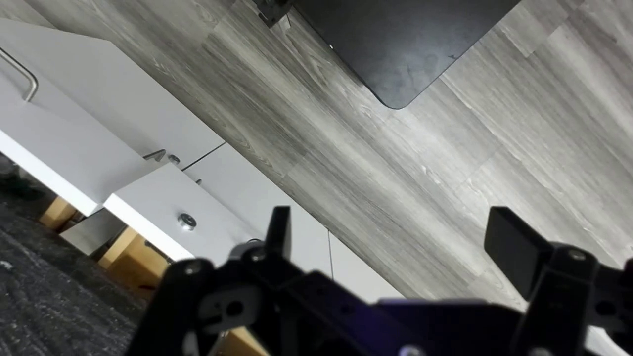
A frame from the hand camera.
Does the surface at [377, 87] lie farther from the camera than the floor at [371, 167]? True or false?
false
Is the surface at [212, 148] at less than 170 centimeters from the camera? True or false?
true
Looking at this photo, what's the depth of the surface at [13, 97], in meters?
0.429 meters
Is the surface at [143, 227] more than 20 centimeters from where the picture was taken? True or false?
true
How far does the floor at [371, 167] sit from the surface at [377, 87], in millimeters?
840 millimeters
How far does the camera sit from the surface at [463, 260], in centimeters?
136.7 centimeters
